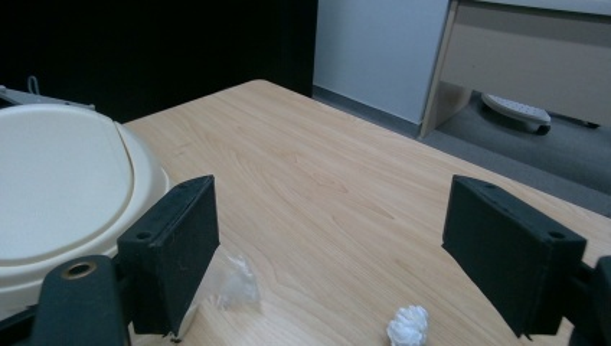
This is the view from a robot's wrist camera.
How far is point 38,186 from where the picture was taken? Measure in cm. 17.3cm
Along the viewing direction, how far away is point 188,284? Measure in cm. 7.4cm
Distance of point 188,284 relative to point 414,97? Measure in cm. 166.0cm
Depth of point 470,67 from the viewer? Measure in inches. 53.1in
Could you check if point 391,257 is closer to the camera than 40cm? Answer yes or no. yes
